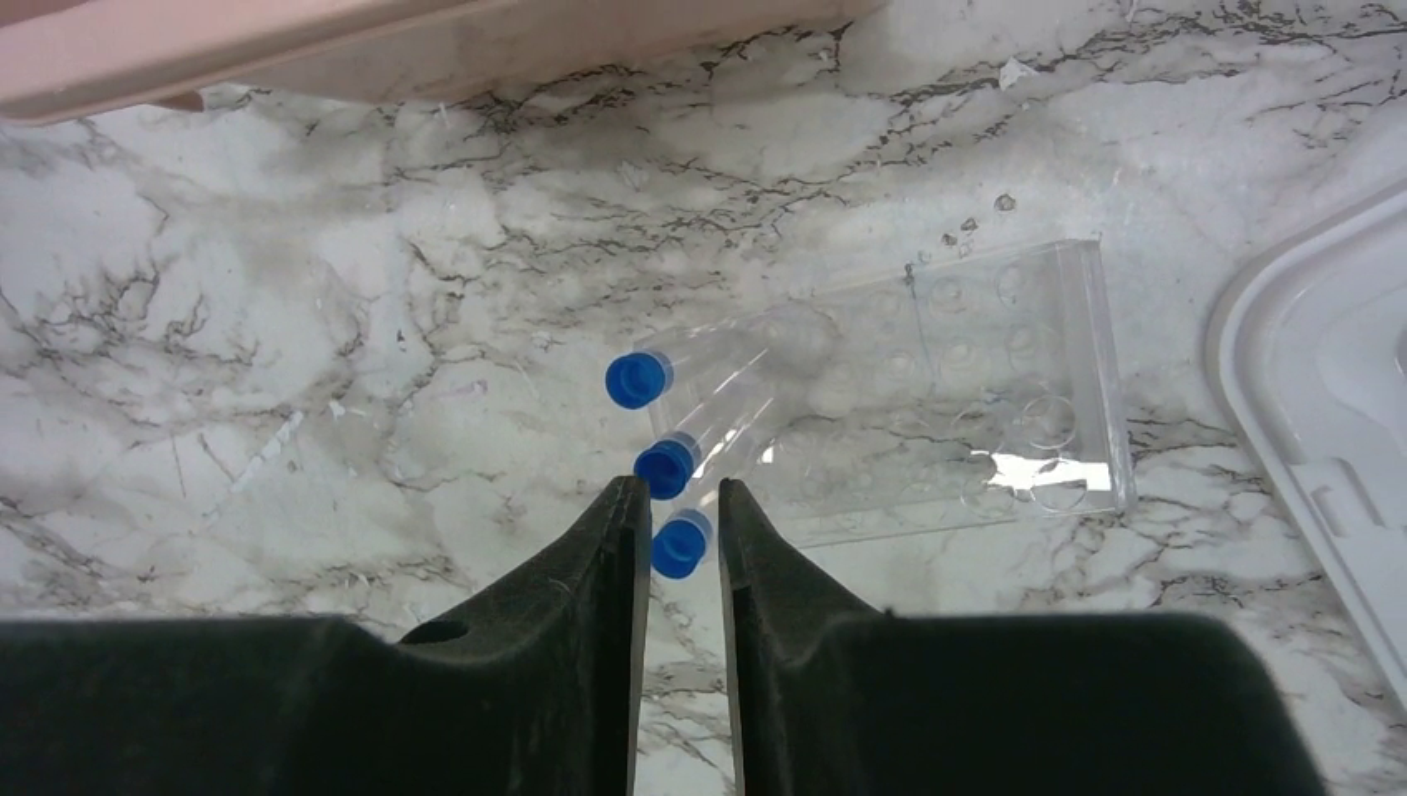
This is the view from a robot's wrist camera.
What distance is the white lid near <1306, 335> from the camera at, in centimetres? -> 19.5 cm
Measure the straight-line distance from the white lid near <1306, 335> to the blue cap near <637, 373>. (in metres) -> 0.183 m
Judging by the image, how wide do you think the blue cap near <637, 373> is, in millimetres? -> 15 mm
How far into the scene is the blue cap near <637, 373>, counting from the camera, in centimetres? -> 16.6 cm
